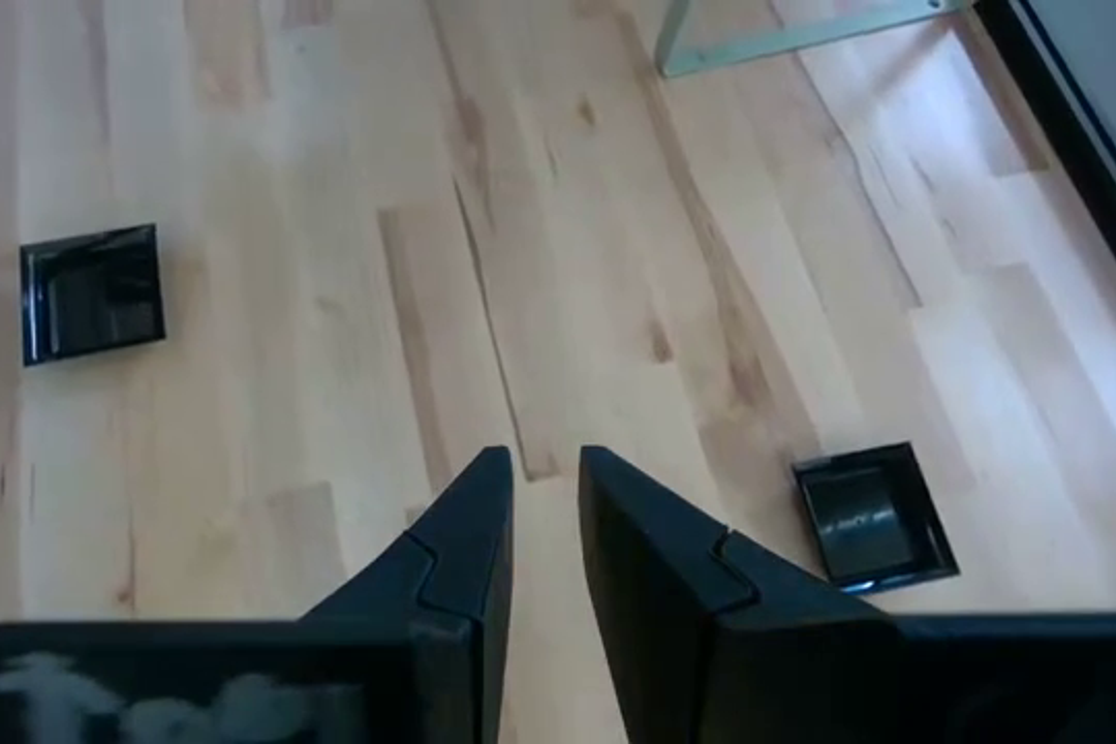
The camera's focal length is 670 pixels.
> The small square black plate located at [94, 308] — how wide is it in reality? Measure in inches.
Roughly 2.4 inches
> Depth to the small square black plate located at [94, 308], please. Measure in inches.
Roughly 12.3 inches
